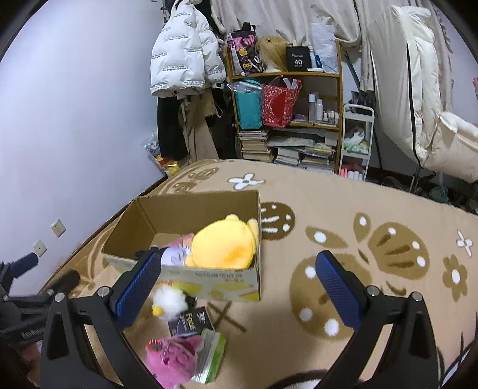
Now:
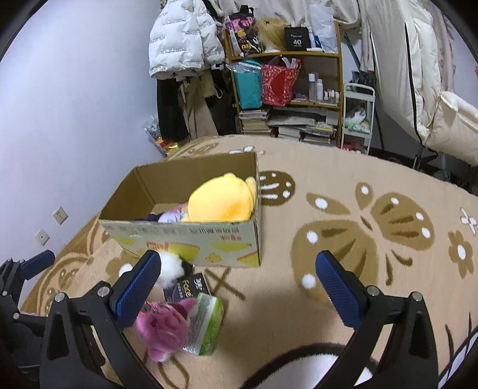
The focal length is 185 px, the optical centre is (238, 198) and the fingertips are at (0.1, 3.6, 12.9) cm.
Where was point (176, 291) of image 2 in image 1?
[180, 324]
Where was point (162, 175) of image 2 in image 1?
[164, 207]
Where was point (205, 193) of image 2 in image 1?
[208, 236]
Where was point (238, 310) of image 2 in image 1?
[239, 341]
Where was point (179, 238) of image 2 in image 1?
[184, 278]
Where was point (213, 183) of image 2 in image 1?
[216, 227]
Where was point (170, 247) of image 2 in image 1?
[174, 284]
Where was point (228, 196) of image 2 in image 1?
[231, 240]
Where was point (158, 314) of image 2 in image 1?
[169, 353]
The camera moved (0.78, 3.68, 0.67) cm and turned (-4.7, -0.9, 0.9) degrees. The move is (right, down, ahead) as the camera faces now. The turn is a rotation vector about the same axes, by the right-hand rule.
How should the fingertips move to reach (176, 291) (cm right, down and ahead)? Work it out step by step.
Match in image 1: (180, 324)
Lens distortion: too large to triangulate
Depth by eye ≈ 22.3 cm
Right of the camera ≈ -8.7 cm
Down from the camera ≈ 12.9 cm
From the fingertips = (right, down, depth) - fingertips = (-8.7, 12.9, 22.3) - (0.1, 3.6, 12.9) = (-8.8, 9.3, 9.4) cm
Is that point where the fingertips would close? no
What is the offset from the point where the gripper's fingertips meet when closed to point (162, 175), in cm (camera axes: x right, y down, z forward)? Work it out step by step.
Match in image 1: (164, 207)
Lens distortion: too large to triangulate
Depth by eye ≈ 33.5 cm
Right of the camera ≈ -14.7 cm
Down from the camera ≈ -4.5 cm
From the fingertips = (right, down, depth) - fingertips = (-14.7, -4.5, 33.5) - (0.1, 3.6, 12.9) = (-14.8, -8.1, 20.6) cm
Is that point where the fingertips would close? no
